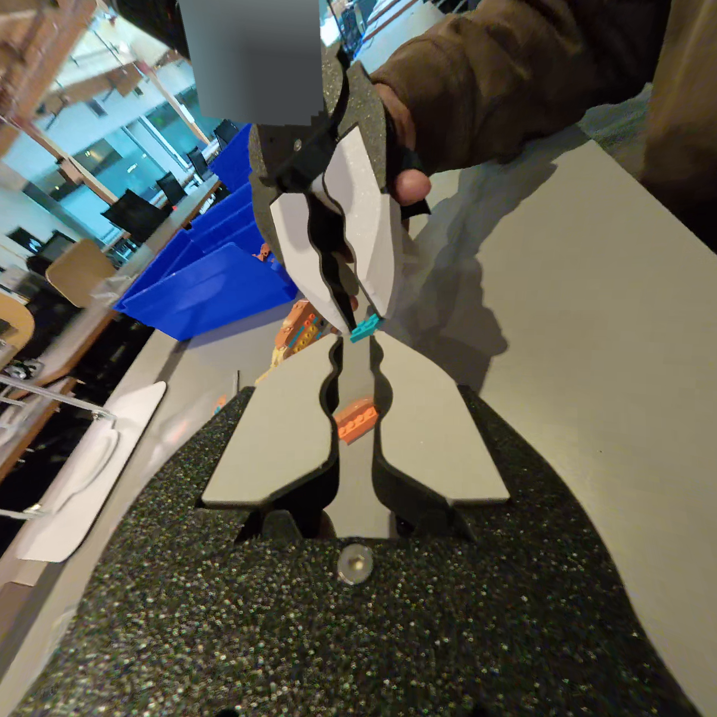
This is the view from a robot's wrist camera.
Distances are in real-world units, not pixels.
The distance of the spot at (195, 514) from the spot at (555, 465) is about 0.160 metres.
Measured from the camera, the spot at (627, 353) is 0.162 metres away.
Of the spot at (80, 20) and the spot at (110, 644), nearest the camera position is the spot at (110, 644).
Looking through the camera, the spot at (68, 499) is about 0.385 metres away.
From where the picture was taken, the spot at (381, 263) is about 0.141 metres away.
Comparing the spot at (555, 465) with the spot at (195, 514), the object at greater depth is the spot at (555, 465).
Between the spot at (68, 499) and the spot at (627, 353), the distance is 0.590 metres.
